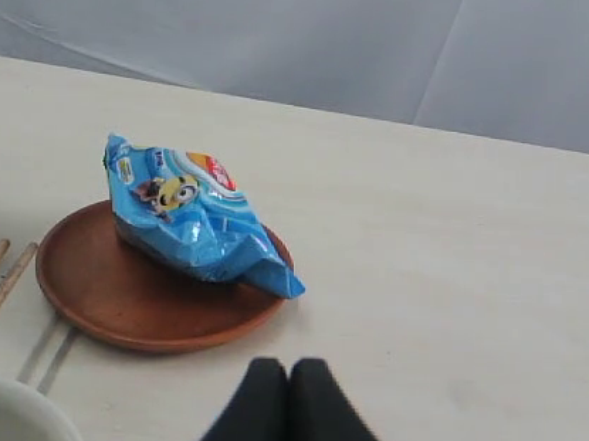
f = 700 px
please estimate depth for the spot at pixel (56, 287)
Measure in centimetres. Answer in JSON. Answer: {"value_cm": 39.2}
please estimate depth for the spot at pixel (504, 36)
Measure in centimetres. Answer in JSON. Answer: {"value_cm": 88.2}
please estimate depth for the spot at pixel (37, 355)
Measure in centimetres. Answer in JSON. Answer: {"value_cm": 35.7}
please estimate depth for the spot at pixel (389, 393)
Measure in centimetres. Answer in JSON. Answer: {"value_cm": 37.9}
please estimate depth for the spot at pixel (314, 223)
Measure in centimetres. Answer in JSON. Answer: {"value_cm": 52.1}
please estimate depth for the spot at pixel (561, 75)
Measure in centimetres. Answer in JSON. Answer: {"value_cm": 89.0}
